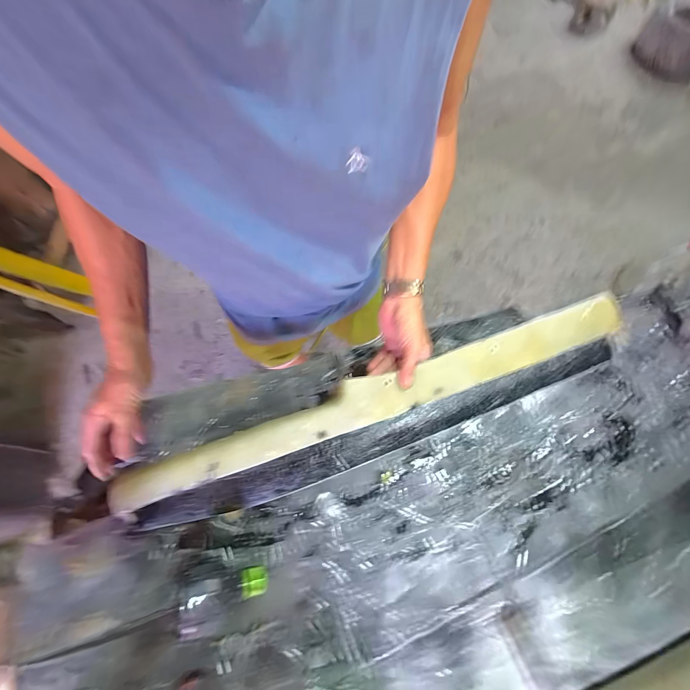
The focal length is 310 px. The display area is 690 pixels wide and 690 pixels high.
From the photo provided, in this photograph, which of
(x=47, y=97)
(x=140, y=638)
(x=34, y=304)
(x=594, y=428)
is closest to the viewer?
(x=47, y=97)

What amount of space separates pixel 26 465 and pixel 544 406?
169.0 centimetres

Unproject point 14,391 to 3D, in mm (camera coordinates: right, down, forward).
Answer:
(-1384, 195, 1281)

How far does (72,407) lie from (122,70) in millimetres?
1637

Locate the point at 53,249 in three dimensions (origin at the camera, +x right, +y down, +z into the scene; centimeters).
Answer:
(-157.4, -51.8, 165.5)

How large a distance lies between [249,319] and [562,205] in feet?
6.512

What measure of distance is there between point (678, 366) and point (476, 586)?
543mm

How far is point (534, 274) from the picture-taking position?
1.505 meters

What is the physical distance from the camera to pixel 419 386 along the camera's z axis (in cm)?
44.7

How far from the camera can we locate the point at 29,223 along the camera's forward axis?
1575 mm

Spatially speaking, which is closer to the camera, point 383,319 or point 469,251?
point 383,319

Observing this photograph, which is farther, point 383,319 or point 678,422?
point 678,422

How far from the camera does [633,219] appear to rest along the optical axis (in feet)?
5.082

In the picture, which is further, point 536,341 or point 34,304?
point 34,304

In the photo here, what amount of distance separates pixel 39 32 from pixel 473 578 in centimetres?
64.3

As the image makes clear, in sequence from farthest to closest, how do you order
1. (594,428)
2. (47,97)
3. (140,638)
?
1. (594,428)
2. (140,638)
3. (47,97)

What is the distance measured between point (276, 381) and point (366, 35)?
0.481 meters

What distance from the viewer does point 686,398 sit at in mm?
542

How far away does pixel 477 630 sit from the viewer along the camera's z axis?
398 mm

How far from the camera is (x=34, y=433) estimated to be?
1227mm

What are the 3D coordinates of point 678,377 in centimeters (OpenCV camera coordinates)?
(60.3, 5.9, 55.4)

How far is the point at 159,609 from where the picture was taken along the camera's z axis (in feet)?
1.281

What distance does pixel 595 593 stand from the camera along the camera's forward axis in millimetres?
423
